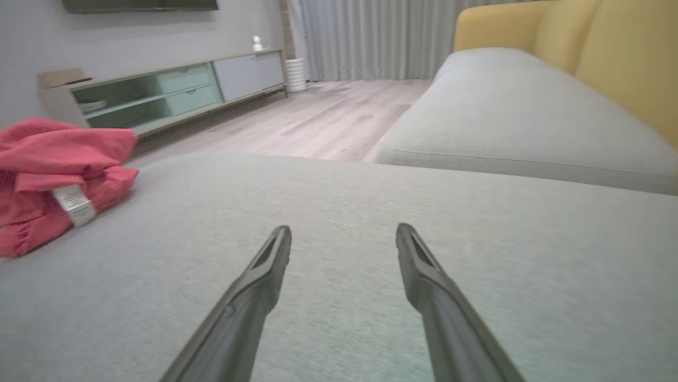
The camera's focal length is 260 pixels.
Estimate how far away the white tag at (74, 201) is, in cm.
30.3
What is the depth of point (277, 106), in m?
2.602
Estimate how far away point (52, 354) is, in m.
0.183
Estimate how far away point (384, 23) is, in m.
3.063
